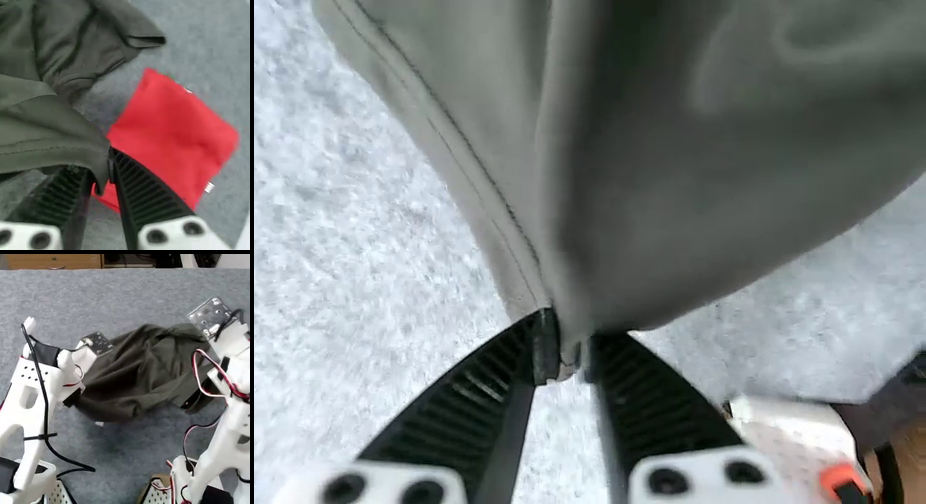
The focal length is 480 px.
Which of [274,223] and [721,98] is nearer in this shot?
[721,98]

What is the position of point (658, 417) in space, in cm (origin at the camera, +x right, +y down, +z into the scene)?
(1.5, 3.2, 9.1)

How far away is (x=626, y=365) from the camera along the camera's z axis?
0.353ft

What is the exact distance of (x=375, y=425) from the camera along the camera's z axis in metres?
0.258

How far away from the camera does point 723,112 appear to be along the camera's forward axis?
0.172 metres

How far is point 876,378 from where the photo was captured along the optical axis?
0.237m

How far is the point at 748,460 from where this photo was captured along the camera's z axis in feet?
0.250

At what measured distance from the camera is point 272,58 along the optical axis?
0.184 meters

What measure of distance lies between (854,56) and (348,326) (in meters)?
0.241

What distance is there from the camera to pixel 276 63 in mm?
185

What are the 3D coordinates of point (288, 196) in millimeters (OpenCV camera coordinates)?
(-124, -22, 206)

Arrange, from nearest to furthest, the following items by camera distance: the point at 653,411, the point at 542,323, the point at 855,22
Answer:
the point at 653,411 → the point at 542,323 → the point at 855,22

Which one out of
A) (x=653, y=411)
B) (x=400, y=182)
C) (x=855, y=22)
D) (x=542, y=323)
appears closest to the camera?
(x=653, y=411)

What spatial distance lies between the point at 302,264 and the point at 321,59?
9.2 centimetres

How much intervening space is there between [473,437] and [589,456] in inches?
7.67

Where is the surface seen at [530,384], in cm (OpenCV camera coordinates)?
(-1.1, 3.3, 11.5)

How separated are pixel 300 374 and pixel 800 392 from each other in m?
0.253

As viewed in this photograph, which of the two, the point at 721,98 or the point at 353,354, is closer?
the point at 721,98

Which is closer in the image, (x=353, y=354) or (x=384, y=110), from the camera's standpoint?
(x=384, y=110)

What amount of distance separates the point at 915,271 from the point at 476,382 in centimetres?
20.8

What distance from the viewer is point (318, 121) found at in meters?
0.193

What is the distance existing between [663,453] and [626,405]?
0.048ft

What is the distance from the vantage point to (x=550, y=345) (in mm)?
126
